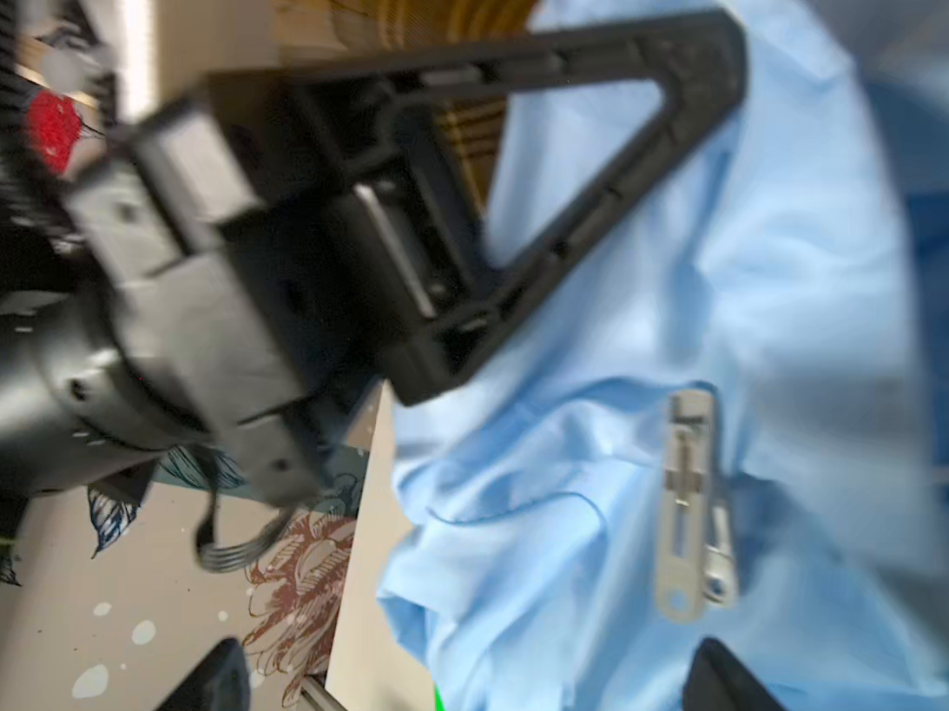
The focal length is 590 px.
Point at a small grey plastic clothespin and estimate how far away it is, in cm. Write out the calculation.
Pixel: (694, 504)
Opposite edges: (660, 506), (729, 506)
Span in the image = 729 - 660 = 69 px
Actual span: about 1.5 cm
Distance from the camera = focal length * actual span / span in the image = 590 * 1.5 / 69 = 12.8 cm
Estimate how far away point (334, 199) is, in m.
0.110
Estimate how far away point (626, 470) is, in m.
0.162
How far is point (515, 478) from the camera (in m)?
0.176
